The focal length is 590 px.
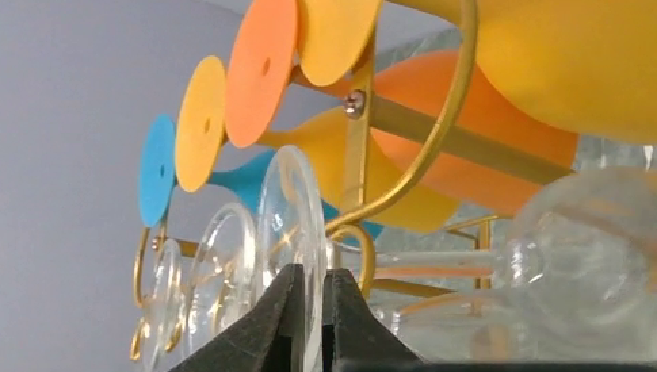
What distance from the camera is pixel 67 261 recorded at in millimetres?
736

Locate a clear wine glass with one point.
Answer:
[293, 210]

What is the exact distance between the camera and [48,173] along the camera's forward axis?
2.392 feet

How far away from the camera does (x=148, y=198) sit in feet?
1.293

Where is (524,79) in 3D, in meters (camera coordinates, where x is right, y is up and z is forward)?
(0.077, 0.042, 0.230)

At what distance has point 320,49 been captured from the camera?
0.212 meters

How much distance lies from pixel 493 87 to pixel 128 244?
0.632 metres

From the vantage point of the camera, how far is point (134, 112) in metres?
0.781

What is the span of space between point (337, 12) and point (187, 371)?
15.4 cm

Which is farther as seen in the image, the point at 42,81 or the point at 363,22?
the point at 42,81

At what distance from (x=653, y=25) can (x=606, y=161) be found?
0.931 ft

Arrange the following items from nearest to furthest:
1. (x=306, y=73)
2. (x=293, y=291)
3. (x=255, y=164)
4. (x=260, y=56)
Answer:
(x=293, y=291) < (x=306, y=73) < (x=260, y=56) < (x=255, y=164)

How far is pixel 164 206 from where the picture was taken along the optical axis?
14.30 inches

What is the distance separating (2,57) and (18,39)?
1.14 inches

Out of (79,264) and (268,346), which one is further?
(79,264)

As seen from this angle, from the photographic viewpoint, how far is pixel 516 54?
0.226 meters

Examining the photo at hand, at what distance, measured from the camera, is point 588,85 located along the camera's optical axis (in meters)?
0.227

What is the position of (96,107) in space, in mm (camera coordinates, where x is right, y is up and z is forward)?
(-296, 100, 759)
